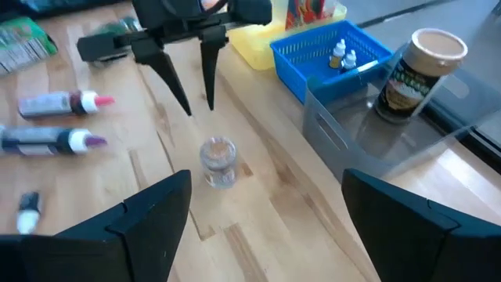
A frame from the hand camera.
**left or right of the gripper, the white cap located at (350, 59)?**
right

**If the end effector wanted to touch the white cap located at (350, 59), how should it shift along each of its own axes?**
right: 14.3 cm; up: 3.5 cm; forward: 30.7 cm

